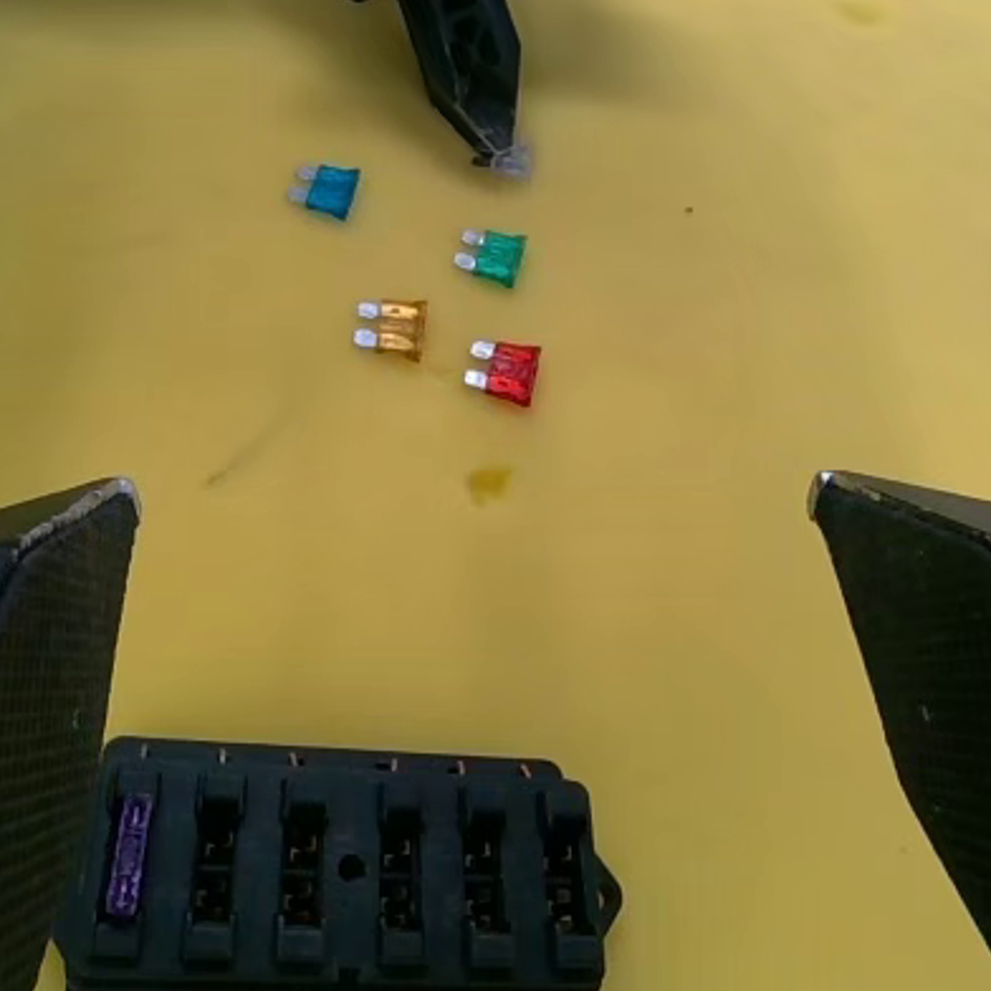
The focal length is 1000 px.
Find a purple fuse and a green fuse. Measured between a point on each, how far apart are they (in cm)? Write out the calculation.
Purple fuse: pixel (122, 898), depth: about 15.9 cm
Green fuse: pixel (499, 259), depth: about 29.7 cm
Offset across the image: about 14.7 cm
Depth offset = 29.7 - 15.9 = 13.8 cm
Distance = sqrt(offset across the image^2 + depth offset^2) = sqrt(14.7^2 + 13.8^2) = 20.2 cm
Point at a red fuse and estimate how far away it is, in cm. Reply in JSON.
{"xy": [509, 377], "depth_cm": 27.3}
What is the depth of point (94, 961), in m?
0.158
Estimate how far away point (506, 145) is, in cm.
31.7
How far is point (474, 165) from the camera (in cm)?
32.0
